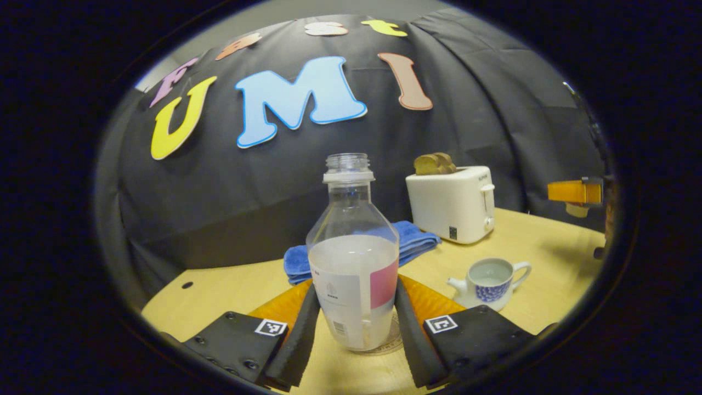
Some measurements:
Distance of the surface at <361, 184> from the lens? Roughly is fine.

97 millimeters.

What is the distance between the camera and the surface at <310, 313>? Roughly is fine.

82 millimeters.

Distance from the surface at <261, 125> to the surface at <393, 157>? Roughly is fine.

359 millimeters.

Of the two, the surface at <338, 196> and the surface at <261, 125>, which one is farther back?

The surface at <261, 125>.

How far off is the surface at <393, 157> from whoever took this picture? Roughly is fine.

426 millimeters.

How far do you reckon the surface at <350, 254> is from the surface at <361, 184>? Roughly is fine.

44 millimeters.

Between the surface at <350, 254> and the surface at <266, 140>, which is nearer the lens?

The surface at <350, 254>.

